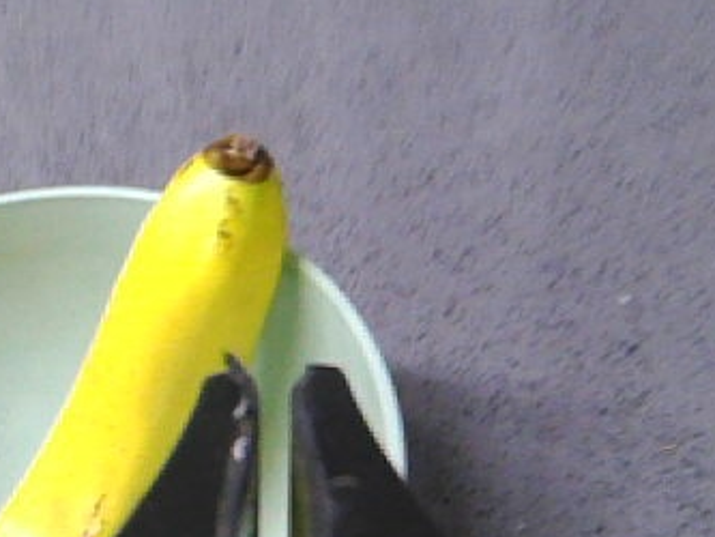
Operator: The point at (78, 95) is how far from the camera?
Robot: The point at (78, 95) sits about 51.7 cm away.
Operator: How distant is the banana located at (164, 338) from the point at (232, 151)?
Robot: Best guess: 5.2 cm.
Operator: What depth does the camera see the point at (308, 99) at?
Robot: The point at (308, 99) sits about 50.0 cm away.
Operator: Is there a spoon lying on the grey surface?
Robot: No, there's no spoon.
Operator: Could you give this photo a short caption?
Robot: Banana in a pale green bowl
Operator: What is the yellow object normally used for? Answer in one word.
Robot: Eating
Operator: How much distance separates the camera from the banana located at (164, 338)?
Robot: It's roughly 27.2 cm from the lens.
